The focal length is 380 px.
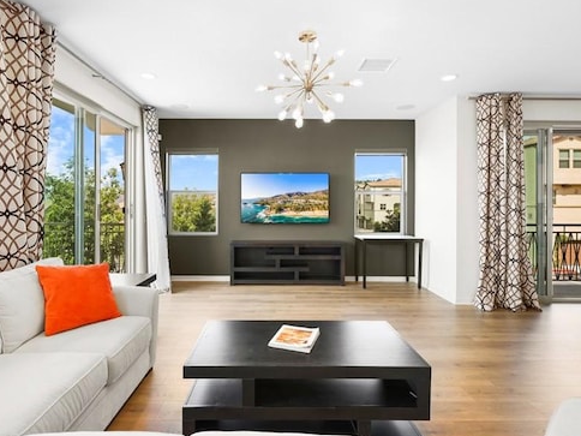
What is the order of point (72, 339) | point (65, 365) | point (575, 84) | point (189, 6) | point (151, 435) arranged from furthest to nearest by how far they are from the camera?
1. point (575, 84)
2. point (189, 6)
3. point (72, 339)
4. point (65, 365)
5. point (151, 435)

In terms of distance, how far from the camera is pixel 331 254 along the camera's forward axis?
19.1 ft

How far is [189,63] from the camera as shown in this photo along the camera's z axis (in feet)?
11.4

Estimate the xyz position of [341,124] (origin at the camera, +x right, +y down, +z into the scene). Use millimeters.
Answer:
(782, -1455, 5932)

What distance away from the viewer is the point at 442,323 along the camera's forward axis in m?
3.89

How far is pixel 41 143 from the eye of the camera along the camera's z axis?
8.40 ft

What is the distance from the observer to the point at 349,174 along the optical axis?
5957 millimetres

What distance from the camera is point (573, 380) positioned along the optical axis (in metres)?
2.68

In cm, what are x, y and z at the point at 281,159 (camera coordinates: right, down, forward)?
(-15, -92, 590)

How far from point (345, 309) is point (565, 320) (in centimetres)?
226

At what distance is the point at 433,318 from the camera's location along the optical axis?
4057mm

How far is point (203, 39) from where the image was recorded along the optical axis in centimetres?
297

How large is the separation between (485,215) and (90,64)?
4.50m

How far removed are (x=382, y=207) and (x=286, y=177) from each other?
1611mm

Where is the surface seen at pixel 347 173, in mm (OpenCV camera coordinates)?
(876, -693, 5959)

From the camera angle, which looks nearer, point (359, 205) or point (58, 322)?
point (58, 322)

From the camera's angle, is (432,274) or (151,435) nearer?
(151,435)

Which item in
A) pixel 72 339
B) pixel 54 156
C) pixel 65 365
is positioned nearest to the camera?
pixel 65 365

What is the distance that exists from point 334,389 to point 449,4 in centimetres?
244

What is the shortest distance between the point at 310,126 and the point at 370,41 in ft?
9.45

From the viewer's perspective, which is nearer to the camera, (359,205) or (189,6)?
(189,6)

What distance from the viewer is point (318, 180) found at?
585 centimetres

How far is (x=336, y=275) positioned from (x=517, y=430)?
386cm
